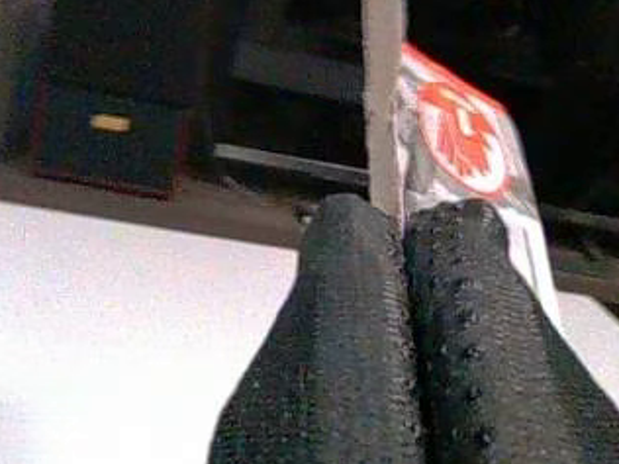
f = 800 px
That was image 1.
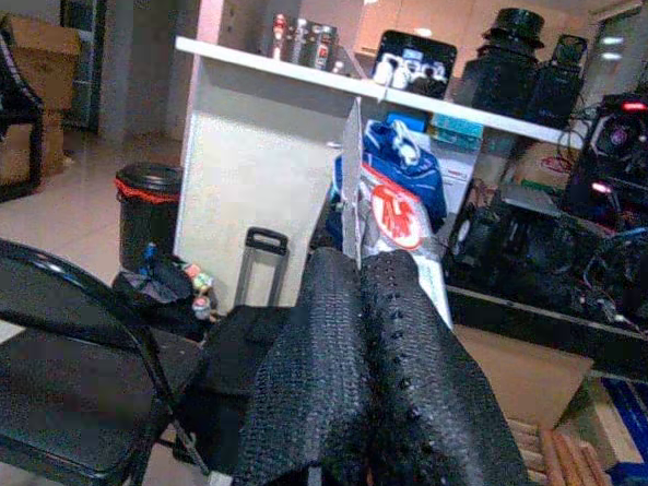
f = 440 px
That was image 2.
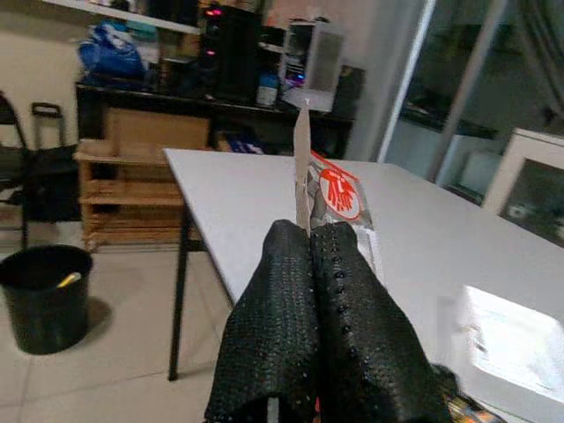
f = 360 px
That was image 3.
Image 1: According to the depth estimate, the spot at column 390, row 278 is 8.0 cm from the camera.
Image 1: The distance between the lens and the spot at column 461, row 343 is 7.0 cm.
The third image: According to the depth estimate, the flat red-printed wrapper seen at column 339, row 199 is 15.1 cm from the camera.
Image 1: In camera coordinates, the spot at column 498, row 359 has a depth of 6.7 cm.
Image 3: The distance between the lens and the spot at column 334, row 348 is 6.2 cm.
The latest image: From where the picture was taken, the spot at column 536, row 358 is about 36.3 cm away.
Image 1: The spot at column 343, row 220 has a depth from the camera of 9.1 cm.
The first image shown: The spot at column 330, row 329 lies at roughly 7.0 cm from the camera.
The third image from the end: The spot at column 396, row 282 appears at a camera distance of 8.0 cm.
